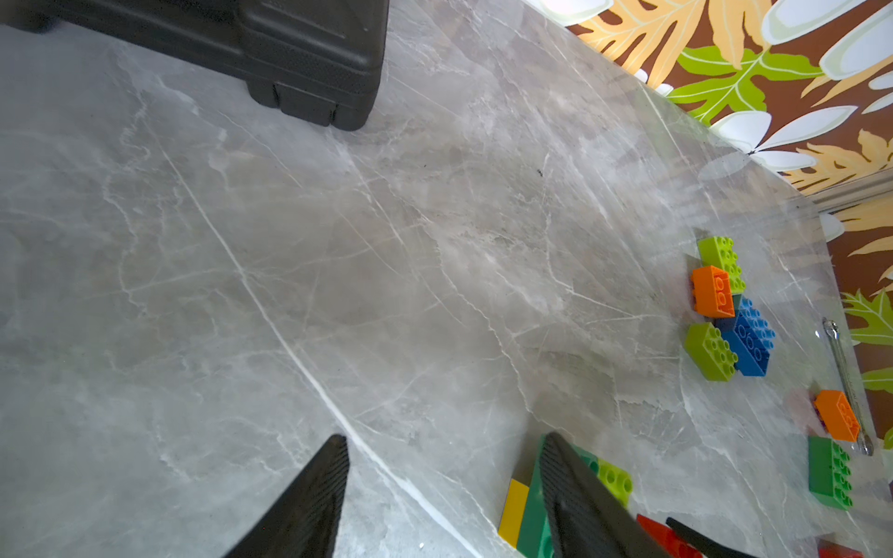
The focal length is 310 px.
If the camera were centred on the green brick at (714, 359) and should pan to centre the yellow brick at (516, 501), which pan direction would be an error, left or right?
Right
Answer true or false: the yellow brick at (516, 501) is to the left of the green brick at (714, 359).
True
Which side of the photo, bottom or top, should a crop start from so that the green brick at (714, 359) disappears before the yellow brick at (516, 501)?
Top
